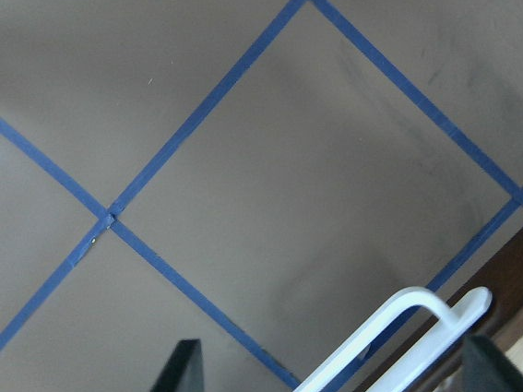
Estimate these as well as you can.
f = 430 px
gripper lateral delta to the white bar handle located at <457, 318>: 73 millimetres to the right.
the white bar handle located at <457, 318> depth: 226 millimetres.
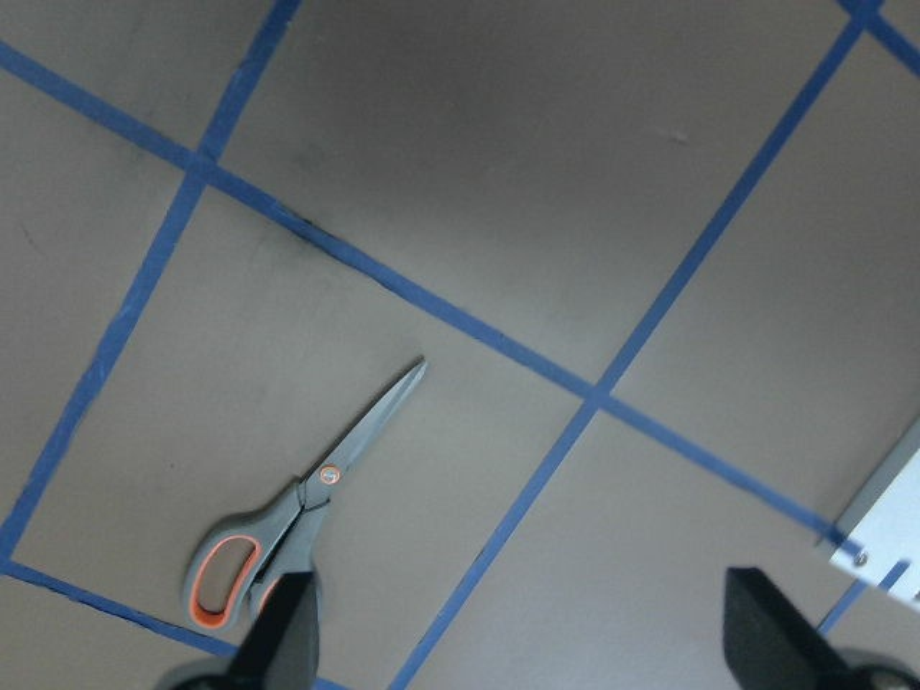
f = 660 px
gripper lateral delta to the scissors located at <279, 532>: 113 millimetres to the left.
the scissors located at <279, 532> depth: 363 millimetres.
